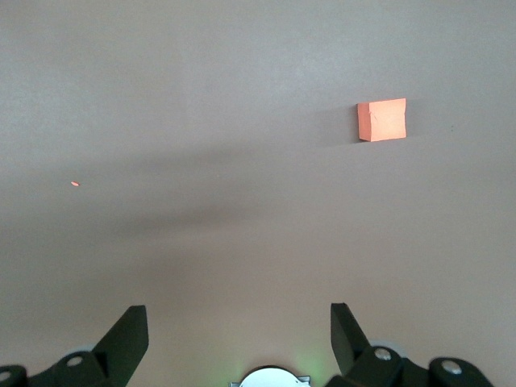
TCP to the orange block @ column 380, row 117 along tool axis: 34.6 cm
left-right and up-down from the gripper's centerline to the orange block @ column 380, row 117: right by 20.6 cm, up by 14.3 cm
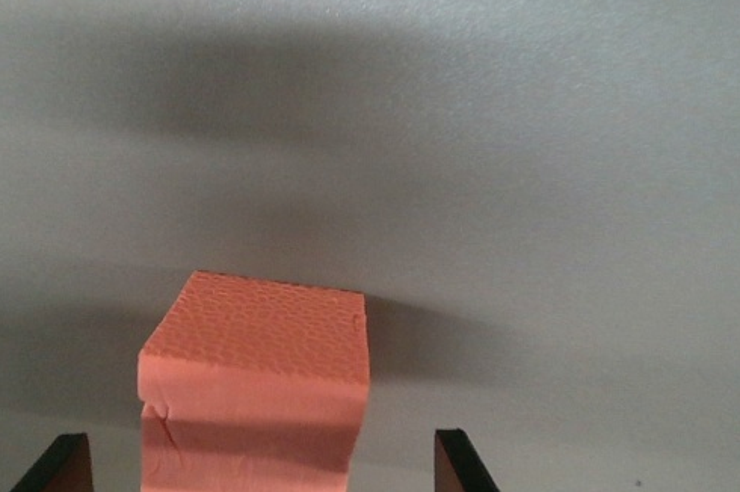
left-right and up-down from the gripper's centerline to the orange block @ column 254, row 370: left by 0.1 cm, up by 2.8 cm
